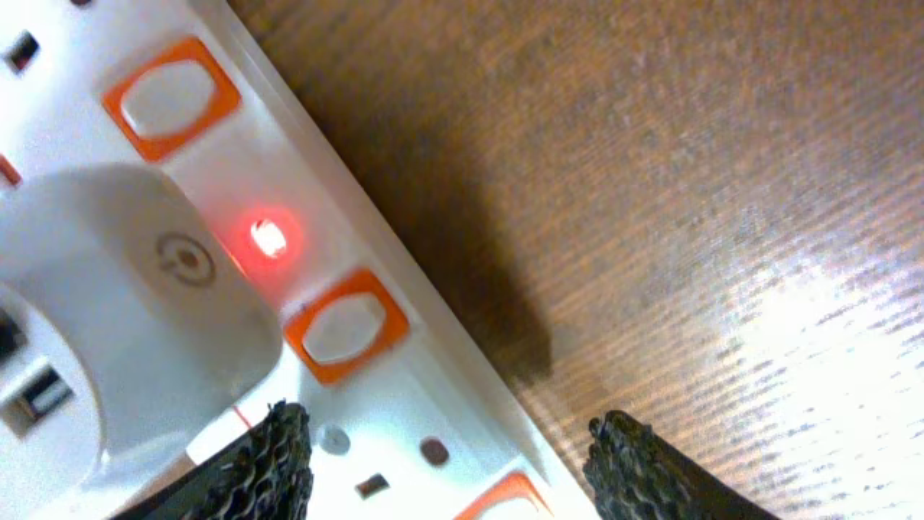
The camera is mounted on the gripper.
From the current fingertip position, the white adapter near (142, 334) is reached by moving 0.04 metres left, 0.04 metres up and 0.02 metres back.
